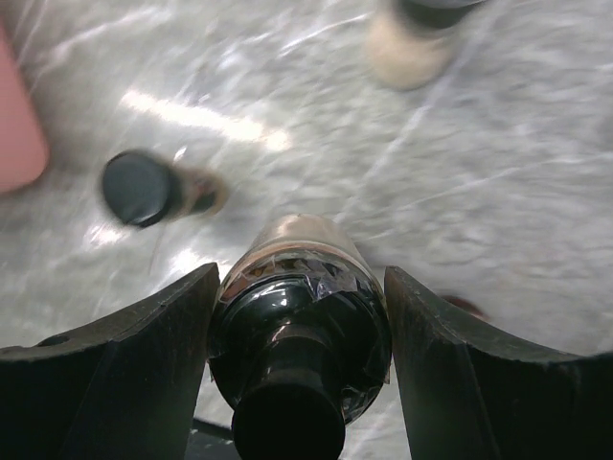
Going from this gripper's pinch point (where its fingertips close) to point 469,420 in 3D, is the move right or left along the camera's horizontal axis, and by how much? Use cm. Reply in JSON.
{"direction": "right", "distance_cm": 3.2}

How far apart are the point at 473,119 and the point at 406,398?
0.241m

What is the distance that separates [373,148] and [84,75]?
23.6 cm

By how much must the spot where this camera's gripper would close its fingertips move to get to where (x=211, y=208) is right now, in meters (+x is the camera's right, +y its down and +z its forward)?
(-0.071, -0.033, 0.130)

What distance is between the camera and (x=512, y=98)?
28.3 cm

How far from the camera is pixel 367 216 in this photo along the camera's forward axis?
29.4 centimetres

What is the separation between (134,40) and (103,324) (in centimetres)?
28.2

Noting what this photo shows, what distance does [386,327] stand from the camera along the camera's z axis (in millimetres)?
126

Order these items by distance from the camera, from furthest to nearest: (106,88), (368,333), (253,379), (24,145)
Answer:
(106,88), (24,145), (368,333), (253,379)

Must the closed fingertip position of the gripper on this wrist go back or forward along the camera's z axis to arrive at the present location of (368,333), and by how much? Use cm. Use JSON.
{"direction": "back", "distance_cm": 2.9}

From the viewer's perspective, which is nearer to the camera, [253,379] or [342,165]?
[253,379]

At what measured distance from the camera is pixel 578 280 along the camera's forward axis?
0.953ft

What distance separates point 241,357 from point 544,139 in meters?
0.281

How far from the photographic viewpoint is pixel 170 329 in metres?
0.098

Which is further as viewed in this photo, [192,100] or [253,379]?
[192,100]

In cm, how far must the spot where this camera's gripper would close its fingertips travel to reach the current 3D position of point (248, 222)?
15.8

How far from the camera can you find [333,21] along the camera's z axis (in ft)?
0.936

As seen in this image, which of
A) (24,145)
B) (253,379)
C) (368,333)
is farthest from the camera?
(24,145)

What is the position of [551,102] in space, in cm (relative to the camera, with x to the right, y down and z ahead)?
(18.0, -9.5, 28.2)

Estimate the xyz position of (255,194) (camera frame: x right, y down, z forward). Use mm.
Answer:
(-46, -27, 297)

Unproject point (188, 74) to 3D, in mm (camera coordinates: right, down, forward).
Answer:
(-98, -120, 293)

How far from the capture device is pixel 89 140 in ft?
0.983

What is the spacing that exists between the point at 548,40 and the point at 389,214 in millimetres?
176

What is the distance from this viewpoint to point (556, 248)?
0.290m

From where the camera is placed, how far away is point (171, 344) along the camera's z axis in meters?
0.099

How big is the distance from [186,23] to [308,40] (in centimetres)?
9.7
